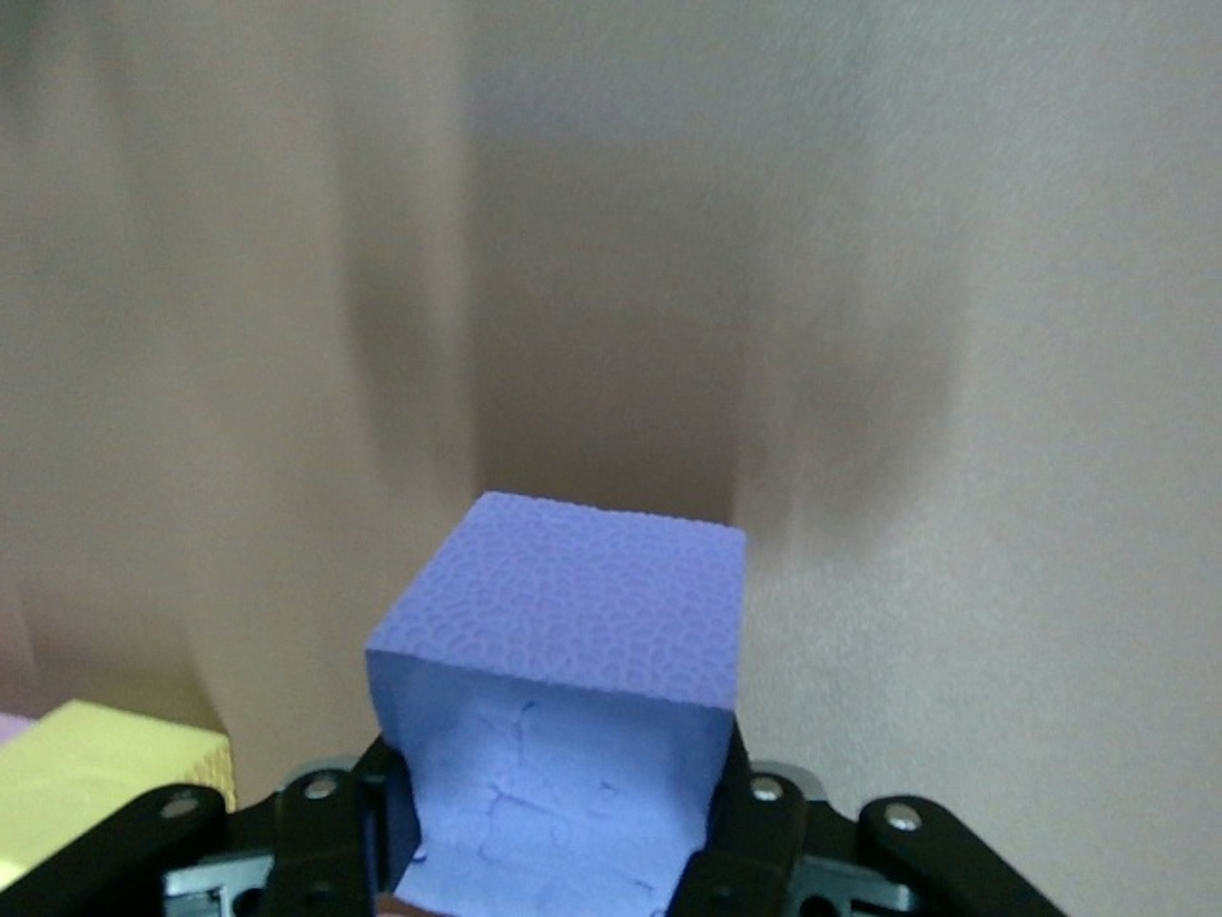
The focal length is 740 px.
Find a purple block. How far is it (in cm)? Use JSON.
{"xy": [552, 669], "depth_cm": 11.6}
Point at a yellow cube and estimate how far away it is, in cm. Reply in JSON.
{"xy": [98, 772], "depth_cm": 22.3}
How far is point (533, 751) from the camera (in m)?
0.120
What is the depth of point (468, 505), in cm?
19.7
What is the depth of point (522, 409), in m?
0.187
